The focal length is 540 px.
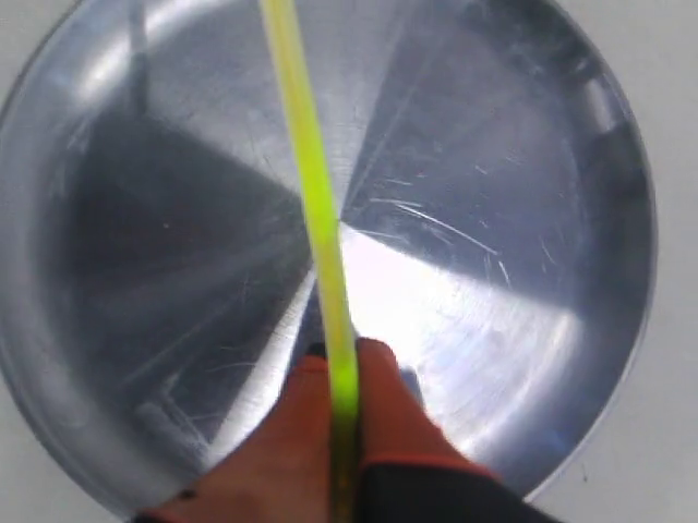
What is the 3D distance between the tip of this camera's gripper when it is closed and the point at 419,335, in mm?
106

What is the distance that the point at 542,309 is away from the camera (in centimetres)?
22.6

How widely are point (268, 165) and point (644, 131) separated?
0.548 ft

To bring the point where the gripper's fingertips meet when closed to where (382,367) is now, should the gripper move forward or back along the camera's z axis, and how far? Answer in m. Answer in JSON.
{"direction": "back", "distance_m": 0.019}

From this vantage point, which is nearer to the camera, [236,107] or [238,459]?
[238,459]

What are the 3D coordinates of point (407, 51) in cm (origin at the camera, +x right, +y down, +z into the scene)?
(2.6, -8.0, 23.2)

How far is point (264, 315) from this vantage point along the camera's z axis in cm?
21.6

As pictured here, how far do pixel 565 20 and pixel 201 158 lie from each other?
0.542 feet

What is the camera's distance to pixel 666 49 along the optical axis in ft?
0.81

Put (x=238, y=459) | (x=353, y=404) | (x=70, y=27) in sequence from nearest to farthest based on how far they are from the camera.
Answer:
(x=238, y=459), (x=353, y=404), (x=70, y=27)

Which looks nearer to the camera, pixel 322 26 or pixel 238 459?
pixel 238 459

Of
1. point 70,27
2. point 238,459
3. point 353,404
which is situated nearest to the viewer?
point 238,459

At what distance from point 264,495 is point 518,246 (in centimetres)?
18.7

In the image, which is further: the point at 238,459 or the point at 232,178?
the point at 232,178

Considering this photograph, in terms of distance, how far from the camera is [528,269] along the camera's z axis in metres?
0.23

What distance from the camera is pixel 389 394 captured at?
91mm

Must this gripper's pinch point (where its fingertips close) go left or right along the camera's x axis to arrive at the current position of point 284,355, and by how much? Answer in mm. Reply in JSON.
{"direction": "left", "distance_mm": 25}

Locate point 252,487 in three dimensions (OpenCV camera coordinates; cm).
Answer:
(-1.1, 3.0, 6.5)

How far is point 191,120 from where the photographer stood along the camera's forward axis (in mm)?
219

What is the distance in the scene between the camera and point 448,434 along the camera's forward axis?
0.22 meters

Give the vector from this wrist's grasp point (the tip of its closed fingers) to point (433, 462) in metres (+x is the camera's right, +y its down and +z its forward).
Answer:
(0.012, -0.002, -0.048)

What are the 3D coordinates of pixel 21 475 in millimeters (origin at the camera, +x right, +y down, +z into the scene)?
(-120, 87, 199)

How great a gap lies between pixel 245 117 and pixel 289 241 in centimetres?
5.4

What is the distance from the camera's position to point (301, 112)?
225mm

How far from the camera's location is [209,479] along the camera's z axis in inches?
2.62

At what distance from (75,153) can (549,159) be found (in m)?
0.19

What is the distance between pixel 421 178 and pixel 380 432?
0.16 metres
